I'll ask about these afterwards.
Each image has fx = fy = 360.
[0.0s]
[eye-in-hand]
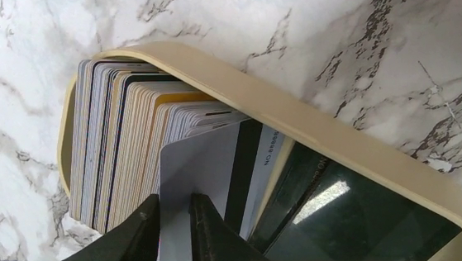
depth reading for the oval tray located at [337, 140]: 5 inches
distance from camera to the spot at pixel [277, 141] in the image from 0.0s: 6 inches
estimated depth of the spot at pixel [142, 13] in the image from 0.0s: 7 inches
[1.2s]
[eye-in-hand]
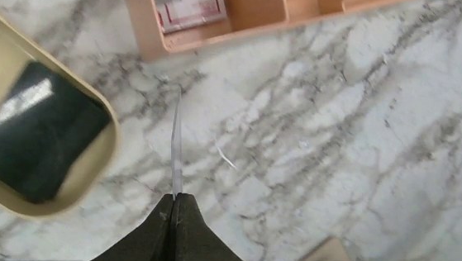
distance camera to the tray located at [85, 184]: 10 inches
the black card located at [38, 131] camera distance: 10 inches
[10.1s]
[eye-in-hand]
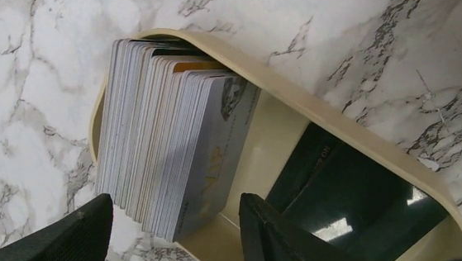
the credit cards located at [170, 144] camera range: 6 inches
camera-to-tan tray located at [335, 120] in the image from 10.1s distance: 6 inches
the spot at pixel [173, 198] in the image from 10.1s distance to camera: 7 inches
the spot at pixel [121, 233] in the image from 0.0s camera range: 4 inches
